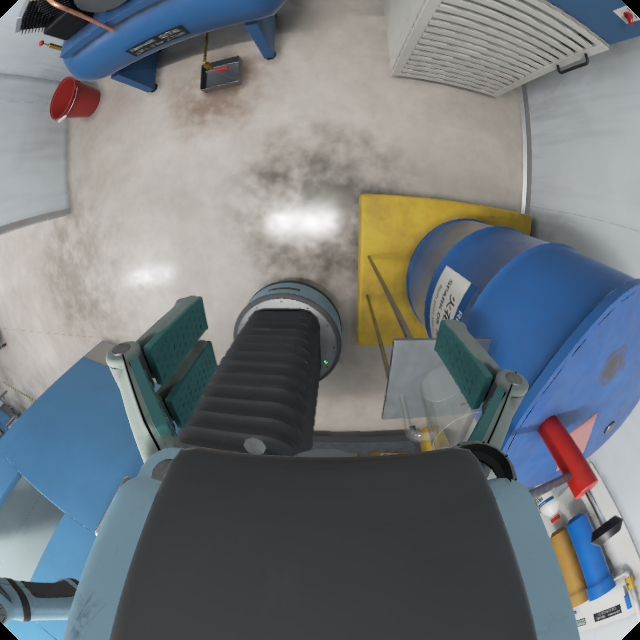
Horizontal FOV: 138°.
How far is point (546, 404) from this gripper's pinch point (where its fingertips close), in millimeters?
439

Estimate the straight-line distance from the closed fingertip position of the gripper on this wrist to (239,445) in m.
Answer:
0.47

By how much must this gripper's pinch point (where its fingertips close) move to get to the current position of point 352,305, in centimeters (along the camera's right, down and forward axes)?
(16.3, -8.1, 120.5)

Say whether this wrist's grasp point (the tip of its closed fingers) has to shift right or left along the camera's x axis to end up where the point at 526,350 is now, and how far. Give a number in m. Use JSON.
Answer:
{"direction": "right", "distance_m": 0.363}

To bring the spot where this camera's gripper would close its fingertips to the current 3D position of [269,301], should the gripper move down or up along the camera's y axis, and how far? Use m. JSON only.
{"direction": "up", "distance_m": 0.085}

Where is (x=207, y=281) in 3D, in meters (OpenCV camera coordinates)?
(-0.603, -0.206, 1.326)

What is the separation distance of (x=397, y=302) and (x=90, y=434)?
1680 mm

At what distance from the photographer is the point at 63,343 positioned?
1.66 meters

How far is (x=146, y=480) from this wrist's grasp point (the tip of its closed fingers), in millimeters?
105

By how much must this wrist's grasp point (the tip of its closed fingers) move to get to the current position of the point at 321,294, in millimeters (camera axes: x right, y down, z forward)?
(5, -126, 1090)

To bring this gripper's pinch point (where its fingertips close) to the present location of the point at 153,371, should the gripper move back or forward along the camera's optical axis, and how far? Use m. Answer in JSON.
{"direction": "back", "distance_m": 0.047}

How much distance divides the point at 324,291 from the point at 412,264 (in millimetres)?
455

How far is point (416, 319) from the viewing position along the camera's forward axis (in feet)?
4.00

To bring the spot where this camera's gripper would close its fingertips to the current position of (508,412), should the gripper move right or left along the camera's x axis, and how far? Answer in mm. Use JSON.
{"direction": "right", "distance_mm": 64}

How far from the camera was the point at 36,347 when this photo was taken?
1755mm

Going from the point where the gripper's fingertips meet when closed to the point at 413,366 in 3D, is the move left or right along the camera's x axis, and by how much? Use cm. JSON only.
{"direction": "right", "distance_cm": 17.2}

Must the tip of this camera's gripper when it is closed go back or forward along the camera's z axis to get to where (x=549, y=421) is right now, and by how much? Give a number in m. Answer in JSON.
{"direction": "forward", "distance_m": 0.187}

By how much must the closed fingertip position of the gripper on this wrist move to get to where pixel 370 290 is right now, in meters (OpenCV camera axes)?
(0.225, -0.140, 1.039)

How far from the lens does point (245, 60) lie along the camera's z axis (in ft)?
2.64

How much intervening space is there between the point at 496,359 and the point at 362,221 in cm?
79.4
